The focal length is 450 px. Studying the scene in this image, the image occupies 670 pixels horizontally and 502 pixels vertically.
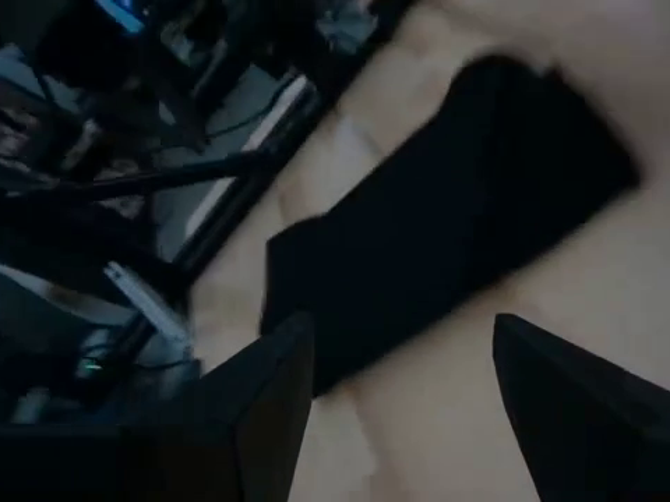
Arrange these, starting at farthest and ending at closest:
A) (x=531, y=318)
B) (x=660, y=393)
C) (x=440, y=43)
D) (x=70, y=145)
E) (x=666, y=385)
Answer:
(x=440, y=43) → (x=70, y=145) → (x=531, y=318) → (x=666, y=385) → (x=660, y=393)

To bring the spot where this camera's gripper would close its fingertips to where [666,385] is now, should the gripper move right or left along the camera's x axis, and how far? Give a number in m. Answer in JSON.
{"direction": "right", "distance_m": 0.131}

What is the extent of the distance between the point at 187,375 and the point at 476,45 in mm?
484

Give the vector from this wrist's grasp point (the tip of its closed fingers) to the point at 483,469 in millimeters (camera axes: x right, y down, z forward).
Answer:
(62, 99, 129)

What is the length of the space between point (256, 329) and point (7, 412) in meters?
0.410

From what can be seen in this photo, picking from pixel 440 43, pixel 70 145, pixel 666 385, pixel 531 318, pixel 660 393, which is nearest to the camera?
pixel 660 393

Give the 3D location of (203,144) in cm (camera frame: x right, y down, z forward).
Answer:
(-9.9, -8.0, 34.7)

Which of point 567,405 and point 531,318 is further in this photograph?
point 531,318

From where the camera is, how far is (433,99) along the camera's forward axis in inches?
17.04

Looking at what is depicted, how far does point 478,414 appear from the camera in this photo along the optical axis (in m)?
0.253

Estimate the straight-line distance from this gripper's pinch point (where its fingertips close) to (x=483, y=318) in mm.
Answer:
189

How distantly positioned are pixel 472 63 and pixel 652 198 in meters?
0.229

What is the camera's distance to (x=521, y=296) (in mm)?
267

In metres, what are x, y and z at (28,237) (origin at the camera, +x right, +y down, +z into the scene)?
(-0.357, -0.016, 0.548)

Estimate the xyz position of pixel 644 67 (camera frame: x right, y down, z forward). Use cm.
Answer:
(19.6, -11.7, 27.3)

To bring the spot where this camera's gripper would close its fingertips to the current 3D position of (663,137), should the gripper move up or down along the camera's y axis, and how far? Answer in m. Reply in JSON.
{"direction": "up", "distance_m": 0.083}

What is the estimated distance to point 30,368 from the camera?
65.2 centimetres

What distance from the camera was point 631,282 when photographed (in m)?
0.222

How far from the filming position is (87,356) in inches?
27.21

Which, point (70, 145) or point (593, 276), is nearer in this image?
point (593, 276)

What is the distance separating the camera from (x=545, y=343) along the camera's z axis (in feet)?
0.274

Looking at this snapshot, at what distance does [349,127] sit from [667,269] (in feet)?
1.274

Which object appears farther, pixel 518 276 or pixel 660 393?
pixel 518 276

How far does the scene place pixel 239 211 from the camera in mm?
638

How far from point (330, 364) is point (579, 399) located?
29.1cm

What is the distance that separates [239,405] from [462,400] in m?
0.231

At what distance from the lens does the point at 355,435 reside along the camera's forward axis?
1.038 ft
